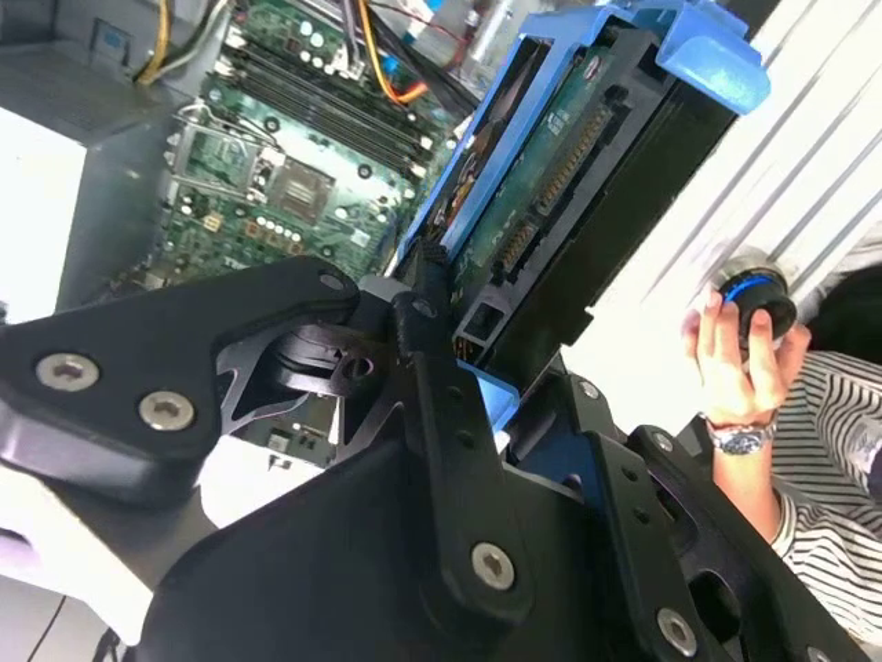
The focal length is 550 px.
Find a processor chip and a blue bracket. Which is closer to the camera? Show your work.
Processor chip: at (301, 189), depth ≈ 42.6 cm
Blue bracket: at (706, 51), depth ≈ 9.1 cm
Compare the depths: 9.1 < 42.6
Answer: blue bracket
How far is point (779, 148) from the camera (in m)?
0.44
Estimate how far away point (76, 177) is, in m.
0.28
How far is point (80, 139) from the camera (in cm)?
27.4
